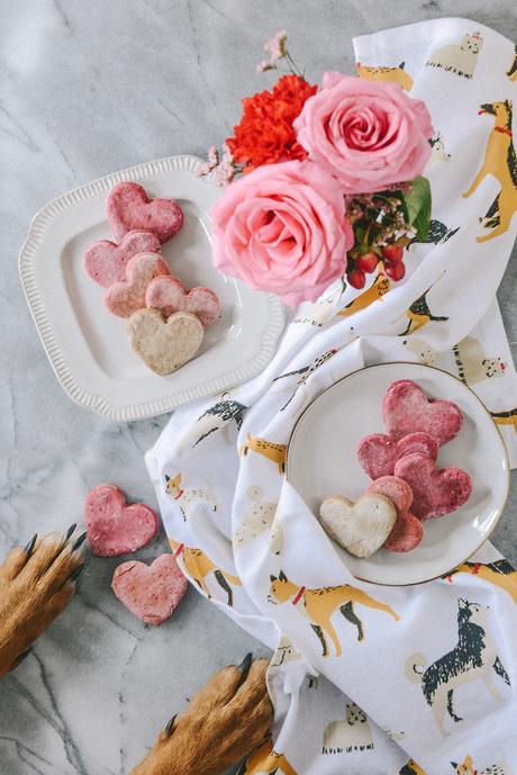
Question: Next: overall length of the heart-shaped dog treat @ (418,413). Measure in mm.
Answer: Around 63 mm long.

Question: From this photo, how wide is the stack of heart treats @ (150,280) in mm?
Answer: Somewhere near 84 mm.

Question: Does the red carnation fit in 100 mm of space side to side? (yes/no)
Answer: yes

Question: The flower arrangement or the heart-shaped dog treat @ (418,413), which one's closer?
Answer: Closer: the flower arrangement

